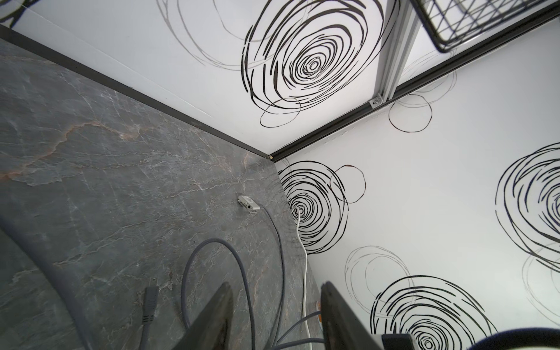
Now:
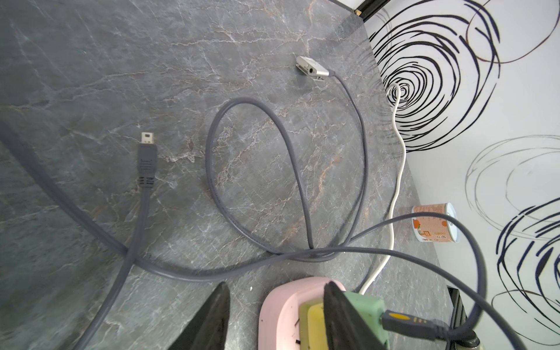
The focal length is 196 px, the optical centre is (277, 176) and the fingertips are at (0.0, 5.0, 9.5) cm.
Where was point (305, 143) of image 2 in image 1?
[244, 259]
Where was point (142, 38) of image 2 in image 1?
[146, 196]
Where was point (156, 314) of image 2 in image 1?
out of view
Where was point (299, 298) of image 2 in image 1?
out of view
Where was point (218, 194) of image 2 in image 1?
[187, 316]
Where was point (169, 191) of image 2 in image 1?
[153, 320]
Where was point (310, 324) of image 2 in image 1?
out of view
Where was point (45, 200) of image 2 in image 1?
[63, 346]
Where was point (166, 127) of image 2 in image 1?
[155, 263]
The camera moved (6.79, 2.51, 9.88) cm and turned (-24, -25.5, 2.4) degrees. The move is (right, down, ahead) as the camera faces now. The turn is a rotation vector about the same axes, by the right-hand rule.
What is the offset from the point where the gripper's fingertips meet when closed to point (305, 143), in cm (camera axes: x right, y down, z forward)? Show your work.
Same point in image 1: (244, 259)
Lens distortion: small
With the camera's turn undone = (244, 259) rotated by (24, 25.5, -2.4) degrees = (335, 172)
Parallax in x = 335 - 305 = 30 px
Pixels from centre = 335 - 277 = 58 px
Depth = (focal length * move right - pixels from centre * move ahead) / parallax = (196 * 6.79 - 58 * 9.88) / 30 = (1330.84 - 573.04) / 30 = 757.8 / 30 = 25.3 cm
Right of the camera ≈ 3.5 cm
Down from the camera ≈ -4.0 cm
From the fingertips = (right, down, depth) - fingertips = (3.5, -4.0, 25.3) - (0.0, 5.0, 9.5) = (3.5, -9.0, 15.8) cm
Between the fingers? no
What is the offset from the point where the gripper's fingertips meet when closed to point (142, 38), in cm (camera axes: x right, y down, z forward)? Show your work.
Same point in image 1: (146, 196)
Lens distortion: small
With the camera's turn undone = (146, 196) rotated by (24, 25.5, -2.4) degrees = (246, 117)
Parallax in x = 246 - 142 = 104 px
Pixels from centre = 246 - 277 = -31 px
Depth = (focal length * move right - pixels from centre * move ahead) / parallax = (196 * 6.79 - (-31) * 9.88) / 104 = (1330.84 - (-306.28)) / 104 = 1637.12 / 104 = 15.7 cm
Right of the camera ≈ -10.8 cm
Down from the camera ≈ -10.4 cm
From the fingertips = (right, down, depth) - fingertips = (-10.8, -10.4, 15.7) - (0.0, 5.0, 9.5) = (-10.8, -15.4, 6.2) cm
Between the fingers? no
